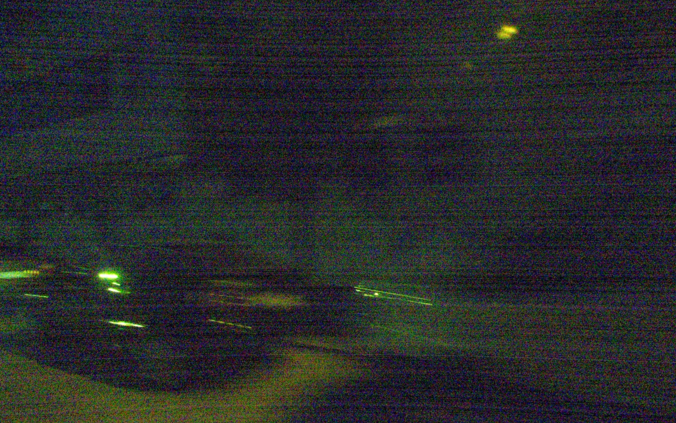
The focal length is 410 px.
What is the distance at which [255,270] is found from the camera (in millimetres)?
4134

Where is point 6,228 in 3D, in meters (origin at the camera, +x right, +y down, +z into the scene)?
(-15.14, 0.73, 18.31)

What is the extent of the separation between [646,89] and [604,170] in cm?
40

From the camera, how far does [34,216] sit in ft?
55.9

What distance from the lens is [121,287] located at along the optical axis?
14.0ft

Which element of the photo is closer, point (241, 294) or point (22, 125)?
point (241, 294)

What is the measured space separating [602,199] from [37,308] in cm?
621

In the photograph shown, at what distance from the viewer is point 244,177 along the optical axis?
26.6ft

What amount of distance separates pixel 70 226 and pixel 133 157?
5872mm

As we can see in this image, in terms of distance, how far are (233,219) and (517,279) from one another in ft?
33.0

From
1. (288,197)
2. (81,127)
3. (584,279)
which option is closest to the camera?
(584,279)

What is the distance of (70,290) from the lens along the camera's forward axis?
4.73 m

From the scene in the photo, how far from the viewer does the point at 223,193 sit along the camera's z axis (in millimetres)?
11614

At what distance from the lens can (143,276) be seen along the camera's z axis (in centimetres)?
449

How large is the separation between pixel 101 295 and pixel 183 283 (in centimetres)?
119

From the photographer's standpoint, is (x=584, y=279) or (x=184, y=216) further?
(x=184, y=216)

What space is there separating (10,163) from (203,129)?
44.9 ft

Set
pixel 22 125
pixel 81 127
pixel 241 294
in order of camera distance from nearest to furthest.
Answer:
pixel 241 294
pixel 81 127
pixel 22 125

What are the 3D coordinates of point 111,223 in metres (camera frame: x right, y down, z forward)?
(-8.00, 0.40, 14.24)

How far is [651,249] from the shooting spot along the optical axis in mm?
1908

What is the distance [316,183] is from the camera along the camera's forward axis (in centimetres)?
870

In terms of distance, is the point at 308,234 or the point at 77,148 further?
the point at 77,148

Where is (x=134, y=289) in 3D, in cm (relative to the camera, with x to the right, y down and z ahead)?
(-211, 77, 415)
